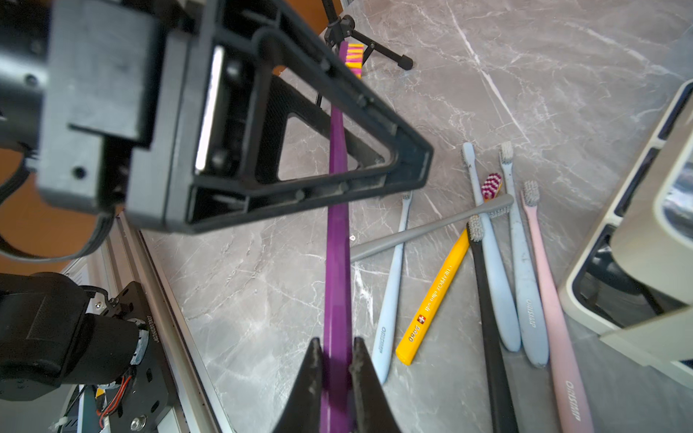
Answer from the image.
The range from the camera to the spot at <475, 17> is 39.6 centimeters.
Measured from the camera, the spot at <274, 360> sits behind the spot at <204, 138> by 17.7 centimeters.
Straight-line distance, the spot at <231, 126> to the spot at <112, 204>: 3.8 centimeters.
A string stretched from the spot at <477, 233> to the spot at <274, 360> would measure 21.8 centimeters.
